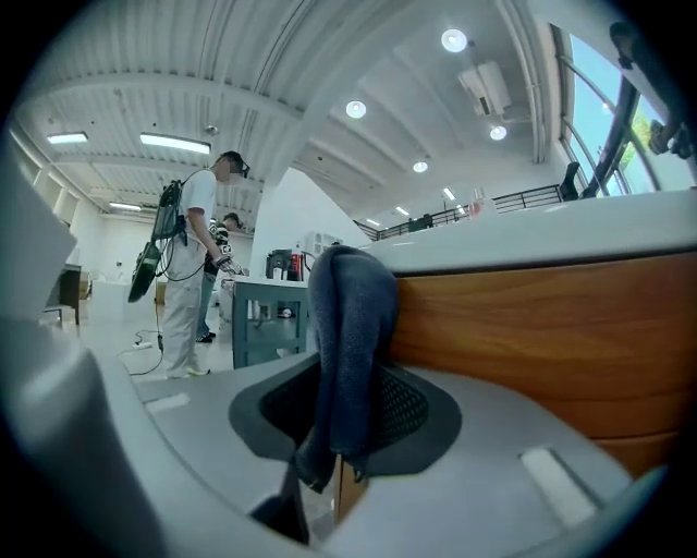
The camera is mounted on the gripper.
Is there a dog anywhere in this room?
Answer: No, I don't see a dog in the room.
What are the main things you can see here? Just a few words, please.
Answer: Dark cloth, wooden panel, people, cart, ceiling lights
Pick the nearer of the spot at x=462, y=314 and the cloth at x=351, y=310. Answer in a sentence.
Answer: Between the spot at x=462, y=314 and the cloth at x=351, y=310, the lens is nearest to the spot at x=462, y=314.
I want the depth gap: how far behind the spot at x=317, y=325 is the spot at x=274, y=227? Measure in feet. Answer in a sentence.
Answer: The spot at x=274, y=227 is farther from the camera than the spot at x=317, y=325 by 9.8 feet.
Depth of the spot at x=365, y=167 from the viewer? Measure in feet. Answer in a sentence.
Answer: In camera coordinates, the spot at x=365, y=167 has a depth of 21.8 feet.
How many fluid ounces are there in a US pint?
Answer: 16 fluid ounces
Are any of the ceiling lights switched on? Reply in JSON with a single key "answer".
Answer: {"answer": "yes"}
